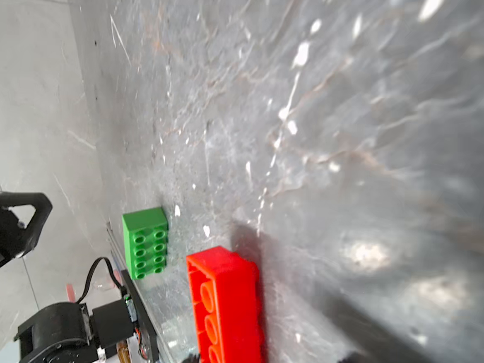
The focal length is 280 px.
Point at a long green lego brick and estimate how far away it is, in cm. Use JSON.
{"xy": [145, 228], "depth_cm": 23.1}
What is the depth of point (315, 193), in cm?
9.1
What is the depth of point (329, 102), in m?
0.08
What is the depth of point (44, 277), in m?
0.65
